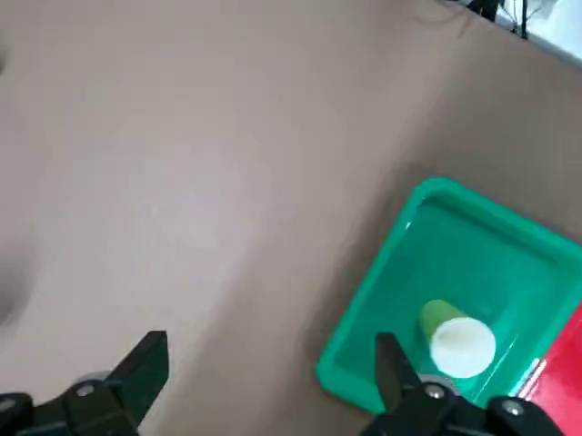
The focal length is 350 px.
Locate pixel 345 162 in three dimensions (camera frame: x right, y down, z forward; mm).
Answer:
(69, -81, 467)

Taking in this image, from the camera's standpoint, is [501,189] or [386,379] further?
[501,189]

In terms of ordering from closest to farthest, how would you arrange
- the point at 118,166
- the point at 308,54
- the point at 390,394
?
1. the point at 390,394
2. the point at 308,54
3. the point at 118,166

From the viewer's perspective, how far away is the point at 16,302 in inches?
20.24

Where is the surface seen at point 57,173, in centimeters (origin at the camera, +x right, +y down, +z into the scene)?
(-32.6, -6.8, 48.6)

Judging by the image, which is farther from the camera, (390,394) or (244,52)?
(244,52)

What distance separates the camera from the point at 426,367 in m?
0.50

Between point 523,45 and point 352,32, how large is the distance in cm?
21.4

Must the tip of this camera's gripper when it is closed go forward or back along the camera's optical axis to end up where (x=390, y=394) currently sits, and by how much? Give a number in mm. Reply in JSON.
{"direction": "back", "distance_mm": 41}

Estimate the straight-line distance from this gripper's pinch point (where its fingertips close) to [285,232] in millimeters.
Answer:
329

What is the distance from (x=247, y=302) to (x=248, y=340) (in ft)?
0.18

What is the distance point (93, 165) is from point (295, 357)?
390mm

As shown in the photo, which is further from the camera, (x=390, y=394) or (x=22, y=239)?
(x=22, y=239)

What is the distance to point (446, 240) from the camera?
1.582ft

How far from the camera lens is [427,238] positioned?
1.585 ft

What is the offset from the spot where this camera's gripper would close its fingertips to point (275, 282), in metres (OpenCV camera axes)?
(-0.015, 0.033, 0.337)

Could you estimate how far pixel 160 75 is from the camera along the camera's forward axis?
0.46m

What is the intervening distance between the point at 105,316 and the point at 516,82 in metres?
0.64

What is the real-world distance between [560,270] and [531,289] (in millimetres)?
45

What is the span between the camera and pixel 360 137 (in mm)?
461

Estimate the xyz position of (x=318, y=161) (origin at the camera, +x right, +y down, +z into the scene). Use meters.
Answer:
(0.035, -0.082, 0.468)

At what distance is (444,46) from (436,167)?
0.15m

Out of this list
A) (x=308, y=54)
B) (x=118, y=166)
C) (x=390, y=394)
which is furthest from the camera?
(x=118, y=166)

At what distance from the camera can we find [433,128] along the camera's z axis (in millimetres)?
456

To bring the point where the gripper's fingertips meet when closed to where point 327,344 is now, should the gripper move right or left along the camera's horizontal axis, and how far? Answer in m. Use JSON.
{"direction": "right", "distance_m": 0.055}

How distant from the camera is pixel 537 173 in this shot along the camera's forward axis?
1.502ft

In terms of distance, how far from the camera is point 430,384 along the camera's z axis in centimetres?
9.9
